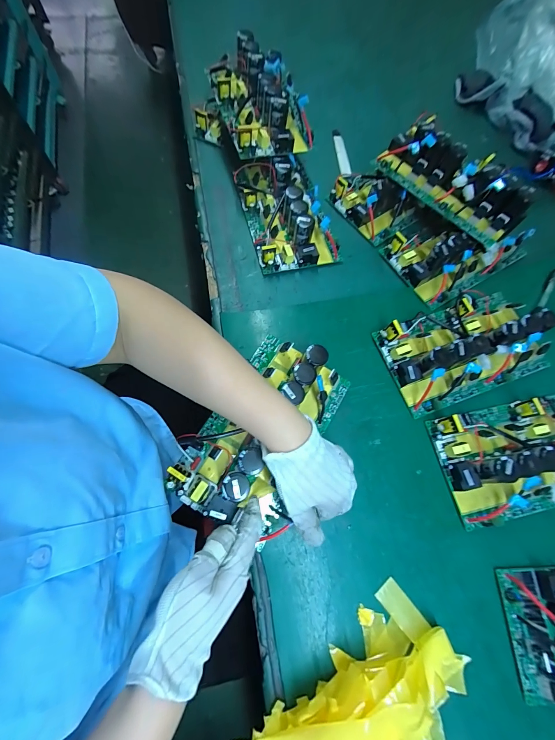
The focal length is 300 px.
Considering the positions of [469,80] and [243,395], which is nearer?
[243,395]

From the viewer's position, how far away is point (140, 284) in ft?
0.94

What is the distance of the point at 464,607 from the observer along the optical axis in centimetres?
34.8

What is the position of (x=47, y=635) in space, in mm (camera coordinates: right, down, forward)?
(-139, 160, 181)

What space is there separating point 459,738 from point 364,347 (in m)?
0.44

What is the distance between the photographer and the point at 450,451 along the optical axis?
0.39 metres

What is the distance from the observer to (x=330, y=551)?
0.35 m

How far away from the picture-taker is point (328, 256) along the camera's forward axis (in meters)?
0.51

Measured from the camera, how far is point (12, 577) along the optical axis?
17.0cm

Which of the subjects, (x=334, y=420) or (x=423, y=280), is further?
(x=423, y=280)

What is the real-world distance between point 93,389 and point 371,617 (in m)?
0.38

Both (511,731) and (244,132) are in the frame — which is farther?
(244,132)

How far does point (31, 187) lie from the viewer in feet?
4.05

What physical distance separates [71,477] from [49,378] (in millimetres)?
76

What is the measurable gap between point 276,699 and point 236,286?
50.2 cm

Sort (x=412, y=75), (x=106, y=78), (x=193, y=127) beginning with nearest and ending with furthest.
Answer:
(x=193, y=127) → (x=412, y=75) → (x=106, y=78)

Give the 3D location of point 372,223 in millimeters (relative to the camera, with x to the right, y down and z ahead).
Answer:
(171, -262, 539)

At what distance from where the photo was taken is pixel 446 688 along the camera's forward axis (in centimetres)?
31.5

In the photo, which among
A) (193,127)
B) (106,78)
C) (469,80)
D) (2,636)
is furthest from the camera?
(106,78)

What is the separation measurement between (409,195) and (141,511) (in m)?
0.63

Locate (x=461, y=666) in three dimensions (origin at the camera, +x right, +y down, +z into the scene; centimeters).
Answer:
(19.7, 31.7, 32.1)

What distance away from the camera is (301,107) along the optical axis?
19.44 inches

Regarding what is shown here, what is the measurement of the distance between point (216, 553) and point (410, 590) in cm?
24.0
